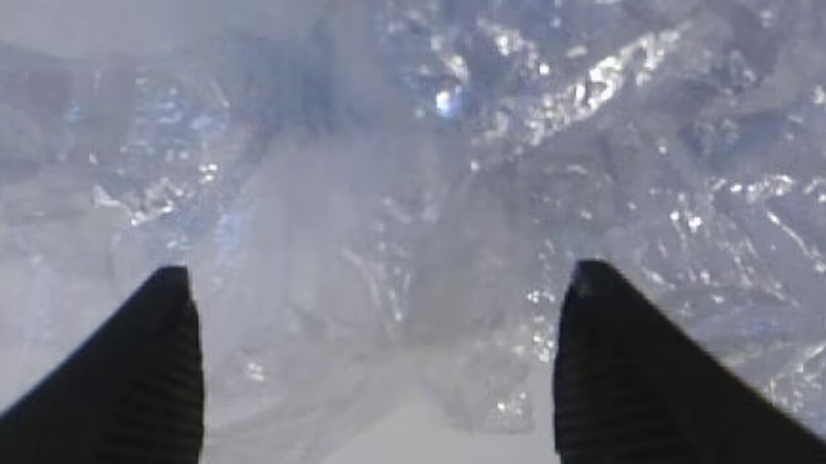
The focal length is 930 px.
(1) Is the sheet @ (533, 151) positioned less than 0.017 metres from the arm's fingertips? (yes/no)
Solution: No
